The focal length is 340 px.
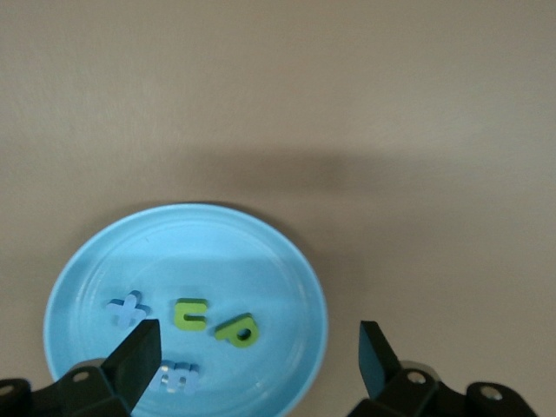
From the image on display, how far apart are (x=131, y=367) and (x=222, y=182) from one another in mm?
154

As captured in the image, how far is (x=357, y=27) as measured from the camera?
245mm

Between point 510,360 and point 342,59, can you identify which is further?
point 510,360

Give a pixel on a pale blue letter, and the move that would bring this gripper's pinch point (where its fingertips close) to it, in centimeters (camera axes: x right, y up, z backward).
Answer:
(178, 378), offset (-7.1, -7.0, -10.2)

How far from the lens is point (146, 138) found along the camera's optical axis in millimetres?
239

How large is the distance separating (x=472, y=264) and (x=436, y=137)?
0.121 metres

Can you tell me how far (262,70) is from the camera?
242mm

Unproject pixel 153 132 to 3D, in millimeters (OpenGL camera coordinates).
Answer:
(-91, 57, -239)

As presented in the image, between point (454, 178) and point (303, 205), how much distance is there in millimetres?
131

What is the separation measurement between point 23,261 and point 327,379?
263mm

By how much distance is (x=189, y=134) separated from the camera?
24.3 centimetres

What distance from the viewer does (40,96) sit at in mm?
223

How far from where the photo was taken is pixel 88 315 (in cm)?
24.8

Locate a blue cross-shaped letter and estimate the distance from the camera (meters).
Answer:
(127, 309), 0.251 meters

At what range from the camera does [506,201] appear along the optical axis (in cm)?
29.3

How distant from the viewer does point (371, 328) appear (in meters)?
0.140

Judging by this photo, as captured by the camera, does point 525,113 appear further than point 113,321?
Yes

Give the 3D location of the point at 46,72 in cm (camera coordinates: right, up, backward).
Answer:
(-15.5, 9.3, -22.1)

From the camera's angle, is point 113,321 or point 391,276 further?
point 391,276
